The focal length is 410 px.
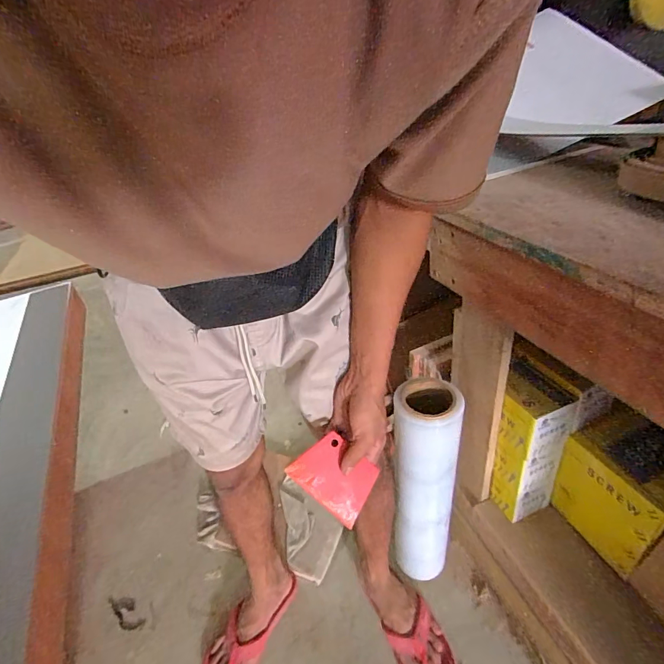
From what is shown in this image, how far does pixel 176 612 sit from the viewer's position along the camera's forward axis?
0.92 meters

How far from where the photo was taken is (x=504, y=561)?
79.8 cm

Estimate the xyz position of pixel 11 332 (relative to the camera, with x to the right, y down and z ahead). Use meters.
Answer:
(-0.939, 0.003, 1.191)

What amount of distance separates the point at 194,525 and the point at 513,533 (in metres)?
0.80

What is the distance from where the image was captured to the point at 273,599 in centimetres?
87.0

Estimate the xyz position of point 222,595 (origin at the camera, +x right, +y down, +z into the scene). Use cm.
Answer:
(-25.2, 60.7, 93.6)

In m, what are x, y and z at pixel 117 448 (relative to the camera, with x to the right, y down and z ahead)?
(-0.724, 0.392, 1.368)

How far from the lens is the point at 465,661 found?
80.7 cm

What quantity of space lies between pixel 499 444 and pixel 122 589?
3.073ft

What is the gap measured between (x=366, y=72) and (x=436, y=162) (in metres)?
0.12

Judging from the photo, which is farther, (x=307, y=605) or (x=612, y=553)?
(x=307, y=605)

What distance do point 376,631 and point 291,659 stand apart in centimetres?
17.9

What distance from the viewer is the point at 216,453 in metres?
0.62

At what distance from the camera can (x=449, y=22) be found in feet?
0.60

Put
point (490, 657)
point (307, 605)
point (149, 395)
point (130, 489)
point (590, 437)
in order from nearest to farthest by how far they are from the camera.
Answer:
point (590, 437), point (490, 657), point (307, 605), point (130, 489), point (149, 395)

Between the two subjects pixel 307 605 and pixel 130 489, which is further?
pixel 130 489

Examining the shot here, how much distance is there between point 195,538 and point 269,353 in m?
0.78

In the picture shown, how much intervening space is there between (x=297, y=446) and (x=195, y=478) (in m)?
0.33

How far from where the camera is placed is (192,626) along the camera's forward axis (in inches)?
35.15

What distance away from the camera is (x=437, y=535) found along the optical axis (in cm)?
82.9

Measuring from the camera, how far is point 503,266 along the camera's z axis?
50.1 cm

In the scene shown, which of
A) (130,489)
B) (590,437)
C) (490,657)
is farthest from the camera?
(130,489)

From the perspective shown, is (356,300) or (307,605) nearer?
(356,300)
